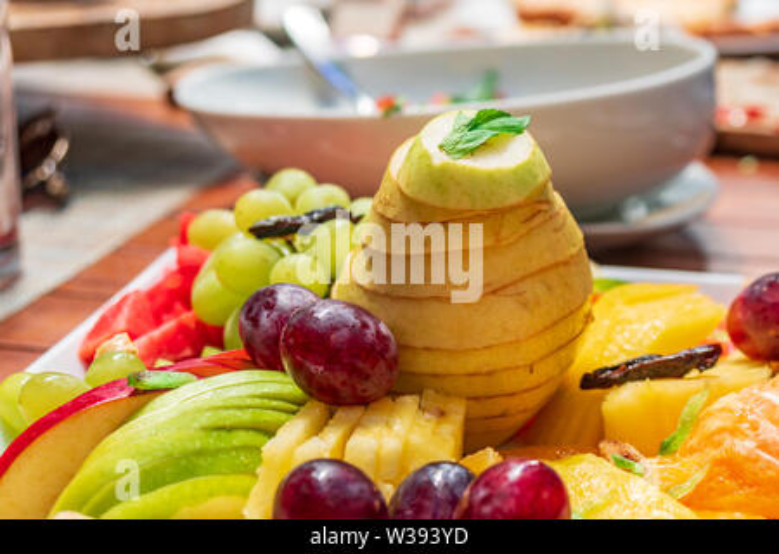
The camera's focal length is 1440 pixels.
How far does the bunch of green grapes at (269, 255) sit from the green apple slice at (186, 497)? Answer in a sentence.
A straight line from the green apple slice at (186, 497) to the bunch of green grapes at (269, 255) would be 0.116m long.
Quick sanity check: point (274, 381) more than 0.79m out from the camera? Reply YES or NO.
NO.
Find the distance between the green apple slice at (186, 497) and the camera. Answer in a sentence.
The estimated depth of the green apple slice at (186, 497) from the camera is 0.382m.
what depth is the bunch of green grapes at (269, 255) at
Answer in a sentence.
The depth of the bunch of green grapes at (269, 255) is 0.477m.
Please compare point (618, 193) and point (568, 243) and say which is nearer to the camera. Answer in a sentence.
The nearer to the camera, of point (618, 193) and point (568, 243), is point (568, 243).
